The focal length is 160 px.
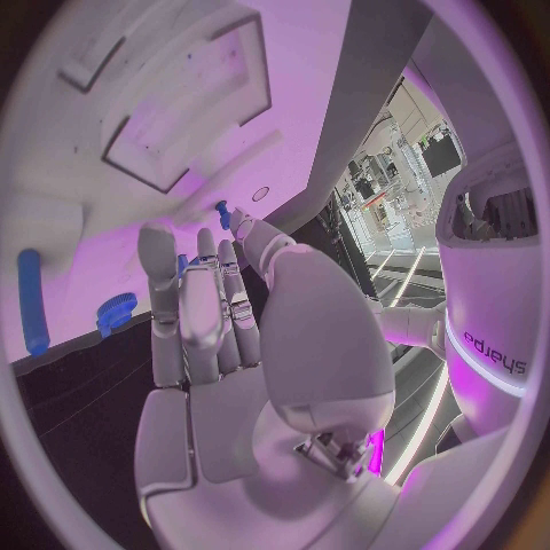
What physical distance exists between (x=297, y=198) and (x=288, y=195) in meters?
0.052

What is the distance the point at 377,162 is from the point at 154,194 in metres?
3.585

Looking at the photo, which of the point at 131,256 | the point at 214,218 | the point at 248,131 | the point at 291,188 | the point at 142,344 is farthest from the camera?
the point at 142,344

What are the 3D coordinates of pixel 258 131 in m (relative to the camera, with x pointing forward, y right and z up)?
(0.091, -0.008, 0.081)

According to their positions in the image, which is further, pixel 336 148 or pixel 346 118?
pixel 336 148

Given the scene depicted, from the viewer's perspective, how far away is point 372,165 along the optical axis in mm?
2427

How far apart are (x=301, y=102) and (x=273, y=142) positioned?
0.117ft

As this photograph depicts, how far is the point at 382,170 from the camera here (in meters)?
2.320

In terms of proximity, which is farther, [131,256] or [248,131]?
[131,256]

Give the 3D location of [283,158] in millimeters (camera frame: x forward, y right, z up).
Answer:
(141, 15, 95)

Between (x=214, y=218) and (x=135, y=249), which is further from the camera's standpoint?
(x=214, y=218)

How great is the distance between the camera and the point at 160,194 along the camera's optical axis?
8.5 centimetres

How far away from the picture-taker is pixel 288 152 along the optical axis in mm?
137

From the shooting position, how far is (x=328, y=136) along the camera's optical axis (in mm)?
147

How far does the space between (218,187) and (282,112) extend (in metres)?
0.069

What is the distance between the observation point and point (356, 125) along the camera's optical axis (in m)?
0.149

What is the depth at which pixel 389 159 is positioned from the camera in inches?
86.62

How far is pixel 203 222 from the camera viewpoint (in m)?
0.150

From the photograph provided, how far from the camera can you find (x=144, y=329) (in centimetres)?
69.7

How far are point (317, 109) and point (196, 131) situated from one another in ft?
0.350

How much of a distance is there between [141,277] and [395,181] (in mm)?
3623

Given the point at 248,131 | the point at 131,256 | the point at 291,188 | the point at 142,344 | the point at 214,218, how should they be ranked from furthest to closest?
the point at 142,344 > the point at 291,188 > the point at 214,218 > the point at 131,256 > the point at 248,131

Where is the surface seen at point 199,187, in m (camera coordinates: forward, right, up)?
(0.104, -0.053, 0.053)
